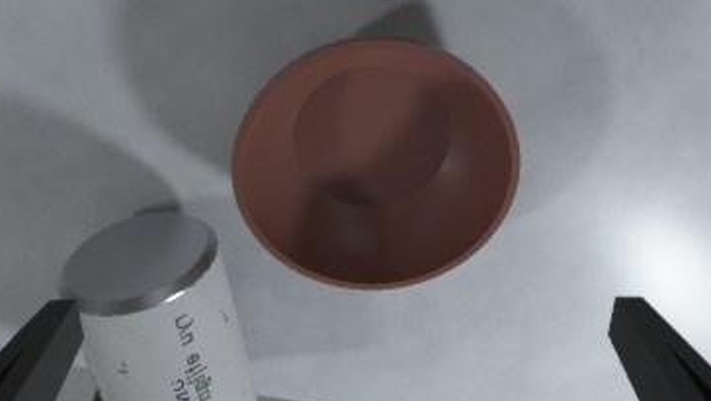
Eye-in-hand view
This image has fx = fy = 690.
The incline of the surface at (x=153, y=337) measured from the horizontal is 17 degrees.
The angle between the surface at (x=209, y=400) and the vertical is 49 degrees.
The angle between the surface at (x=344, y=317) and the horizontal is 0 degrees.
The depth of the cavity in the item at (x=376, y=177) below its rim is 0.04 m.
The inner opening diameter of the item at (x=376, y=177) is 0.12 m.
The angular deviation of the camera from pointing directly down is 33 degrees.
